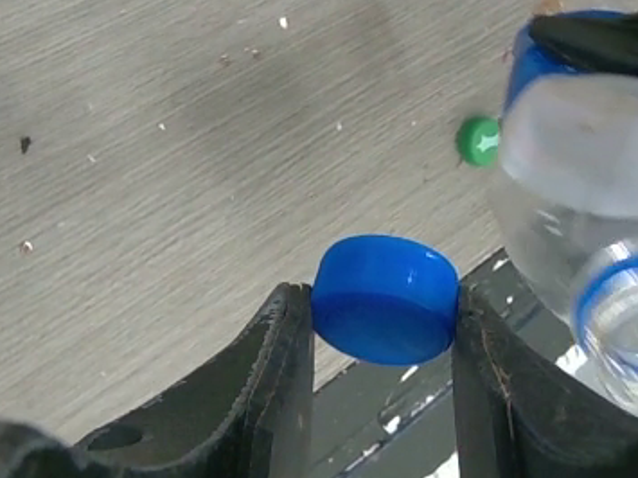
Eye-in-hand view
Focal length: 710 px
| the point at <144, 85> z-depth | 331 mm |
| depth at the point at <365, 27> | 377 mm |
| the point at <288, 430> depth (from camera) | 99 mm |
| depth to the point at <302, 13> | 358 mm |
| the point at <44, 200>/the point at <561, 254> farther from lens | the point at <44, 200> |
| the point at <292, 26> distance from viewpoint | 357 mm |
| estimated 3D distance, the point at <144, 85> to the point at <302, 13> | 88 mm |
